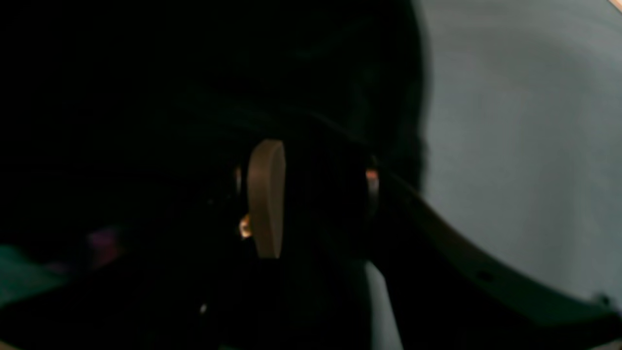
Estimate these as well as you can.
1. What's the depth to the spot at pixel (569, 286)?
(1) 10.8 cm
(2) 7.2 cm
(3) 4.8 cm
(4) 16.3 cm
4
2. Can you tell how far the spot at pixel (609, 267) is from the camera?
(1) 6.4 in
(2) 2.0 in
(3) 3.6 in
1
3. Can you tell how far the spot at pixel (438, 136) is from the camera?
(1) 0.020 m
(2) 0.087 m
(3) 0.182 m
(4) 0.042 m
3
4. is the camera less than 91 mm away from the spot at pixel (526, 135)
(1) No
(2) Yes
1
